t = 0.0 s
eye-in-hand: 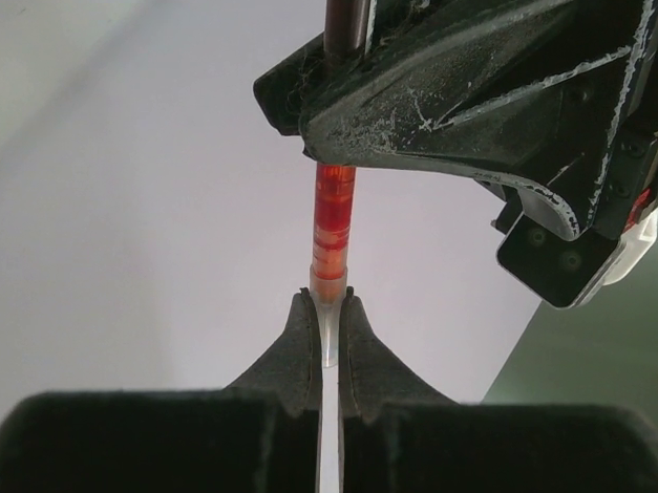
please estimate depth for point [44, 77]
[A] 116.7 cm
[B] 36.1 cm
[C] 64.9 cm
[C] 64.9 cm

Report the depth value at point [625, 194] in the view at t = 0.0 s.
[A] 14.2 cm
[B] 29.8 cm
[A] 14.2 cm

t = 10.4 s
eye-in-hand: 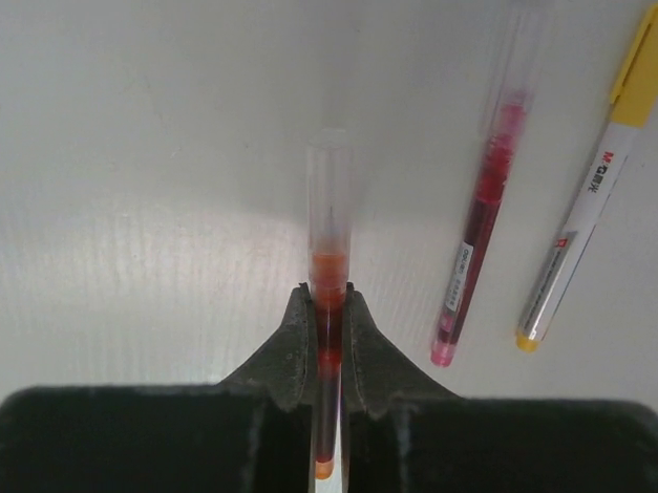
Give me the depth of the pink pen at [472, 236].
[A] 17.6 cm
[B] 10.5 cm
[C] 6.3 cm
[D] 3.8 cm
[A] 17.6 cm

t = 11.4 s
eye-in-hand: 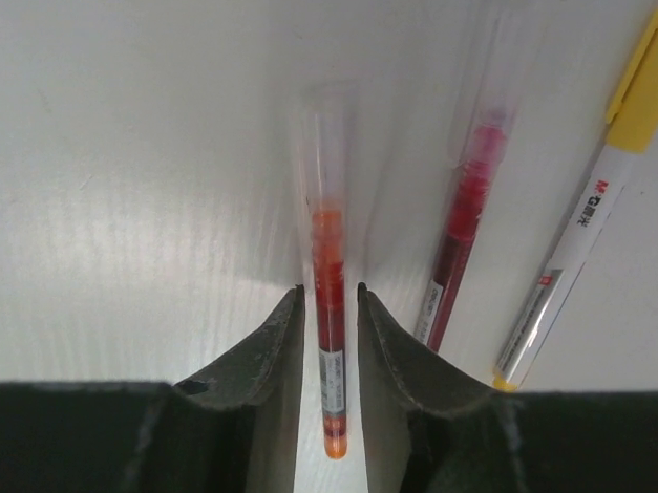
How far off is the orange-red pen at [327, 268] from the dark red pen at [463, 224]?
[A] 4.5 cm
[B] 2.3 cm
[A] 4.5 cm

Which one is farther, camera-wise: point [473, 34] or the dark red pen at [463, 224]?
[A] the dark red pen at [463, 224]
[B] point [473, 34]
[A] the dark red pen at [463, 224]

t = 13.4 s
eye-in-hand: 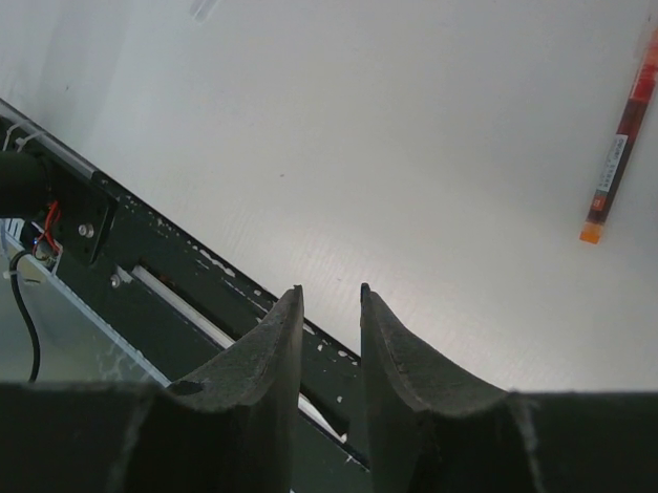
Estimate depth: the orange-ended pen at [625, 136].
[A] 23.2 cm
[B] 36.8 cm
[A] 23.2 cm

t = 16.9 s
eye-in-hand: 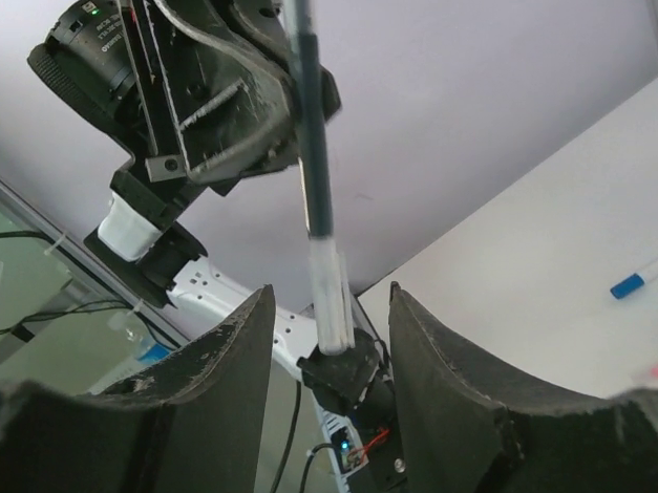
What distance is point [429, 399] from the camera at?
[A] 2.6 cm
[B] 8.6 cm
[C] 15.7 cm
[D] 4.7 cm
[B] 8.6 cm

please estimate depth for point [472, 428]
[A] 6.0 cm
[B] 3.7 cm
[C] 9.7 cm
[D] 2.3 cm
[A] 6.0 cm

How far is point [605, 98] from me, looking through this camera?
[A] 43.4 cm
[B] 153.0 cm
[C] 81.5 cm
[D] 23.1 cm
[C] 81.5 cm

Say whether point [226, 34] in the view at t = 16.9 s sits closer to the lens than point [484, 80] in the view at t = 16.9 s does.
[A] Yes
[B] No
[A] Yes

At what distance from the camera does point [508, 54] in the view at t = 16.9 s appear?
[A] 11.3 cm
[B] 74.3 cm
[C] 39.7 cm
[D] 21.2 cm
[B] 74.3 cm

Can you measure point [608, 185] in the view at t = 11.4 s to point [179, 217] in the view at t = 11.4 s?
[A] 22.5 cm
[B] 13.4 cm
[B] 13.4 cm

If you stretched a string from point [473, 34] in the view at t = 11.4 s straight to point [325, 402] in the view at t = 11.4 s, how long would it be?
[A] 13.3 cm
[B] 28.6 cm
[A] 13.3 cm

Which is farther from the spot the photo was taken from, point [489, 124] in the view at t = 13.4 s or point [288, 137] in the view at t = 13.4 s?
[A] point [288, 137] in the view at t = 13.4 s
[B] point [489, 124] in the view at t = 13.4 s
[A] point [288, 137] in the view at t = 13.4 s

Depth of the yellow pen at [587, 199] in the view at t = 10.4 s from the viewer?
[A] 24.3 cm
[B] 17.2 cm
[B] 17.2 cm

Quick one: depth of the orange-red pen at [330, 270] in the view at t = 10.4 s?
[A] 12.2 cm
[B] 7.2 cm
[A] 12.2 cm

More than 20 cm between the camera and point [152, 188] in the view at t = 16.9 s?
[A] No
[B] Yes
[B] Yes

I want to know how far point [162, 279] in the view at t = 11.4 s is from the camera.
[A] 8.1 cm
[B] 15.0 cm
[B] 15.0 cm

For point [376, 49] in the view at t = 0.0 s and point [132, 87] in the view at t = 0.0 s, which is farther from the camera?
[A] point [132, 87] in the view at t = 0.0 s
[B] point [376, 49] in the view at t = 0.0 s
[A] point [132, 87] in the view at t = 0.0 s

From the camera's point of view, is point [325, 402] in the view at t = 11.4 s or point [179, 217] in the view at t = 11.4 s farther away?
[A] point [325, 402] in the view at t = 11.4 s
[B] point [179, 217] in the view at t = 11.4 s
[A] point [325, 402] in the view at t = 11.4 s

